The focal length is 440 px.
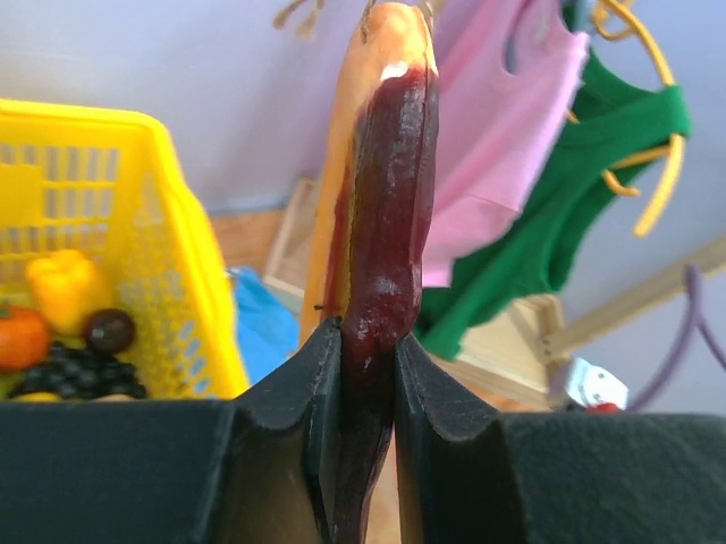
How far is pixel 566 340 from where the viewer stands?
799mm

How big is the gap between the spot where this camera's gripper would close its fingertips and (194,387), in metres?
0.26

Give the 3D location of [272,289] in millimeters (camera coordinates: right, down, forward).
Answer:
(-132, 18, 603)

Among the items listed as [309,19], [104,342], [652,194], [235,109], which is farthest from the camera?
[652,194]

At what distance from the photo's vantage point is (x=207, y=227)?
365mm

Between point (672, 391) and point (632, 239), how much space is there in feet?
0.89

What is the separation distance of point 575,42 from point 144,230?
16.38 inches

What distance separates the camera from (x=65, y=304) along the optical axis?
17.19 inches

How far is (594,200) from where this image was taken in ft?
1.32

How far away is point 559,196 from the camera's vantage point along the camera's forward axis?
418 mm

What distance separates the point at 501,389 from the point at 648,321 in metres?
0.29

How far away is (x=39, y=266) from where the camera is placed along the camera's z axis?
0.44 meters

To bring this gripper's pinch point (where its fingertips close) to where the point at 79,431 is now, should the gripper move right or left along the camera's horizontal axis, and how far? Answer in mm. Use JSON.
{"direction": "left", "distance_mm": 21}

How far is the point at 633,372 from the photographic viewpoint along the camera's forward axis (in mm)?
800

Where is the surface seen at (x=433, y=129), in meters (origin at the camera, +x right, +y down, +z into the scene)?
(0.017, -0.038, 0.115)

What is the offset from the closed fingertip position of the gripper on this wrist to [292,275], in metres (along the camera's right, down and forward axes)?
(-0.118, -0.019, 0.528)

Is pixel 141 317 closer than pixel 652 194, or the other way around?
pixel 141 317

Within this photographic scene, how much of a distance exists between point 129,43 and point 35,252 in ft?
0.74

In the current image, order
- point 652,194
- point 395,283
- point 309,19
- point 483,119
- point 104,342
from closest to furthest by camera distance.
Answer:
1. point 395,283
2. point 483,119
3. point 104,342
4. point 309,19
5. point 652,194

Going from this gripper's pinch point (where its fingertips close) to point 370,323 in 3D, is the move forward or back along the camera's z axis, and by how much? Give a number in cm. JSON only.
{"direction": "back", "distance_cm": 3.3}

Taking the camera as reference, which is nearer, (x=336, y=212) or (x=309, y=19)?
(x=336, y=212)

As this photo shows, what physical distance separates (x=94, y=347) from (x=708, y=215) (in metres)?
0.85

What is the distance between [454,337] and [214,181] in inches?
15.99

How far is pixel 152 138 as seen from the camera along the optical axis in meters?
0.39

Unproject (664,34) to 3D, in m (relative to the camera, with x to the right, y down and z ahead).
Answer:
(0.451, -0.371, 0.671)

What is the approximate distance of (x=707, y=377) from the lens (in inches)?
28.14
